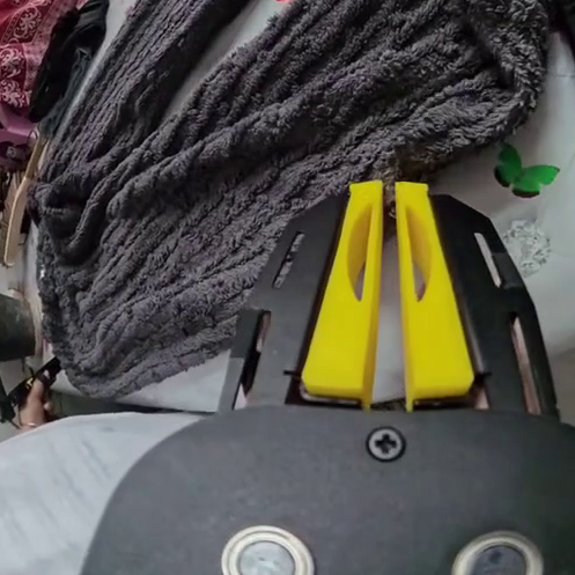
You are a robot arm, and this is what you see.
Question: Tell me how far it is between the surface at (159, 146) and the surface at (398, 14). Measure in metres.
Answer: 0.286

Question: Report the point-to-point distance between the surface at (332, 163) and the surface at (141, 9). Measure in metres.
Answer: 0.472

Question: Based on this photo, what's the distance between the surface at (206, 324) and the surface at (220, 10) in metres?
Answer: 0.329

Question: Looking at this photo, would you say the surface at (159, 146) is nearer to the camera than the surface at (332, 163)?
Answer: No.

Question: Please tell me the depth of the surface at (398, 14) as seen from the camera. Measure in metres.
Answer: 0.162

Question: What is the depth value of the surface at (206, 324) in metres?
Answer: 0.304

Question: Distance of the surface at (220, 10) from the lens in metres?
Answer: 0.277

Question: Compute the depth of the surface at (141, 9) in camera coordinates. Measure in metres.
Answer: 0.384

